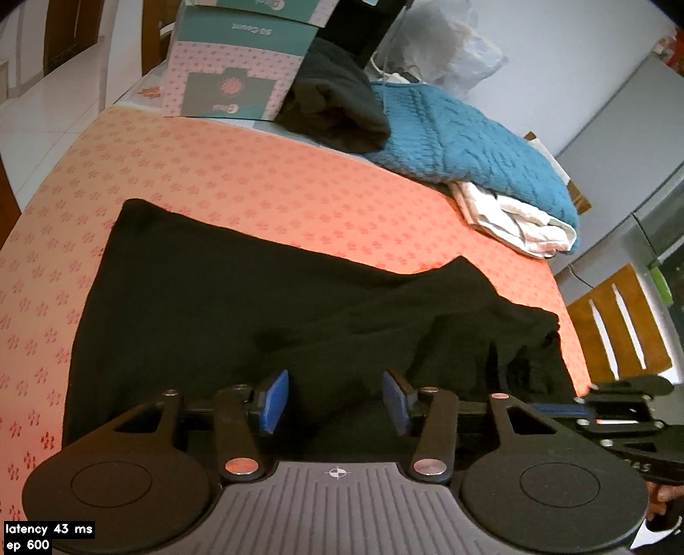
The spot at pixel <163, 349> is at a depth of 179 millimeters.
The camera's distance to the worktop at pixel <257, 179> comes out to 310 millimeters.
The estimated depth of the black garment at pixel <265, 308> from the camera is 227 millimeters.
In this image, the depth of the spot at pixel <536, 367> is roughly 312 millimeters.
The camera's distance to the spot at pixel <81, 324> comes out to 158 millimeters.
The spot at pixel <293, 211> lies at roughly 307 millimeters from the camera.
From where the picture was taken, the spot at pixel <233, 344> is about 202 millimeters away.
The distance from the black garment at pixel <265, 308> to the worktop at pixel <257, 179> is 157 millimeters.
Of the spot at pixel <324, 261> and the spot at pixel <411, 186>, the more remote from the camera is the spot at pixel <411, 186>.
